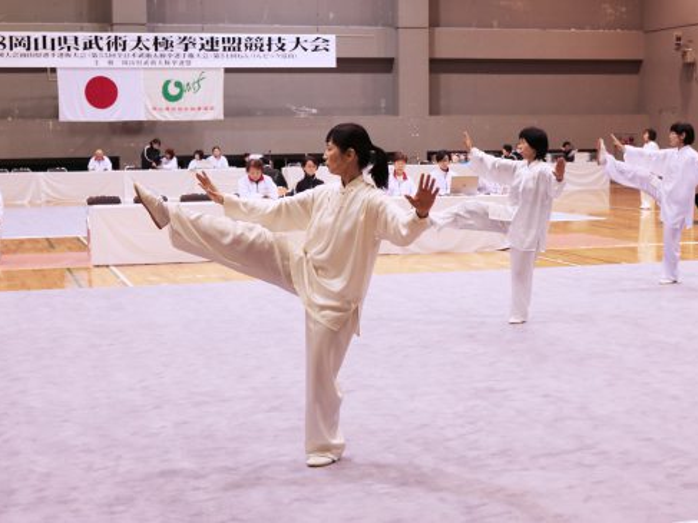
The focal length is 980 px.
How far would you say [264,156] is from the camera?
25329 millimetres

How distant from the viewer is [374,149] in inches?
182

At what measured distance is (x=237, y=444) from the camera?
4.98 m

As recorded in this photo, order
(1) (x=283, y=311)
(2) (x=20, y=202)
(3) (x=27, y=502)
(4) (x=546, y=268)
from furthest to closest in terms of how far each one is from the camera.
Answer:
(2) (x=20, y=202)
(4) (x=546, y=268)
(1) (x=283, y=311)
(3) (x=27, y=502)

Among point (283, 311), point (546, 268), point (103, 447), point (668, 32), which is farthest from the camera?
point (668, 32)

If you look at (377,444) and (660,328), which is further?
(660,328)

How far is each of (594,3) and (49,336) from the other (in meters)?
24.8

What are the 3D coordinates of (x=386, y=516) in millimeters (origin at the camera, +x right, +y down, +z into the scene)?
(150, 1030, 3981)

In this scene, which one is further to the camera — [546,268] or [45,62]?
[45,62]

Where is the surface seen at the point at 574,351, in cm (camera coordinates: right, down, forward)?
(164, 66, 719)

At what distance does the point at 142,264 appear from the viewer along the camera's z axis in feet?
40.9

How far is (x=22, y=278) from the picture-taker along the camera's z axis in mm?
11202

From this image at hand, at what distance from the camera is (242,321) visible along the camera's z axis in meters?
8.48

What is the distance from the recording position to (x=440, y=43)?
27699 millimetres

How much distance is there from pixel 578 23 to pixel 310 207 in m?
26.1

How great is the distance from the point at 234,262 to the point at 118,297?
220 inches

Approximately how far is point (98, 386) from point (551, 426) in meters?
2.84

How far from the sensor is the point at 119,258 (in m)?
12.4

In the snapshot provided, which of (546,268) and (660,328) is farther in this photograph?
(546,268)

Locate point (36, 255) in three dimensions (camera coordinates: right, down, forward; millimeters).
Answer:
(-4186, -77, 13133)

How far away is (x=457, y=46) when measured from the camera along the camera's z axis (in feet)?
91.4

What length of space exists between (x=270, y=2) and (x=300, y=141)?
387 cm

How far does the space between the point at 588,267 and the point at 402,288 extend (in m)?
2.68
